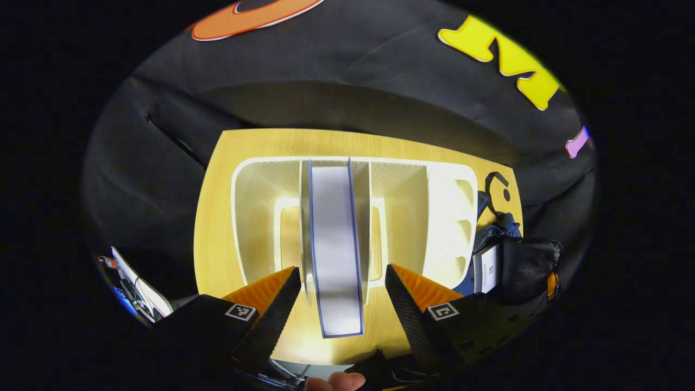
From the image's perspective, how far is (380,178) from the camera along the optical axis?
249 millimetres

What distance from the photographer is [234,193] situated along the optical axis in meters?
0.163

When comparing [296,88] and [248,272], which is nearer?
[248,272]

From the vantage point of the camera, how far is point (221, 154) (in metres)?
0.338

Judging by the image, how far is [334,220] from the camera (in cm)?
13.8

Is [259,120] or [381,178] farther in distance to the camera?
[259,120]

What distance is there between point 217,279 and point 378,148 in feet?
1.691

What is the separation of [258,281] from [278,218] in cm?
22.5

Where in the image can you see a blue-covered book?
(336, 244)

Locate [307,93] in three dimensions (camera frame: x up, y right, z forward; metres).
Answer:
(0.239, -0.080, 0.279)

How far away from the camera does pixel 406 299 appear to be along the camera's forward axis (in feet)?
0.284

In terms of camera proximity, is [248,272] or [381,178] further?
[381,178]

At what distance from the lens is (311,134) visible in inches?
15.03

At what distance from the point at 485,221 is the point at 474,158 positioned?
24.1 centimetres

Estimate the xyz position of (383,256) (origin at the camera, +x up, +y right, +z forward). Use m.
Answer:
(-0.138, 0.076, 0.330)

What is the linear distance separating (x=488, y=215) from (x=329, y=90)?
22.16 inches

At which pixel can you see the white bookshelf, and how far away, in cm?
(255, 206), 22.4 cm

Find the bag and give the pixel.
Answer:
(523, 260)

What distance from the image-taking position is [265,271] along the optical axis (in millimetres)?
235

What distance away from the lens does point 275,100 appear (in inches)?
11.52
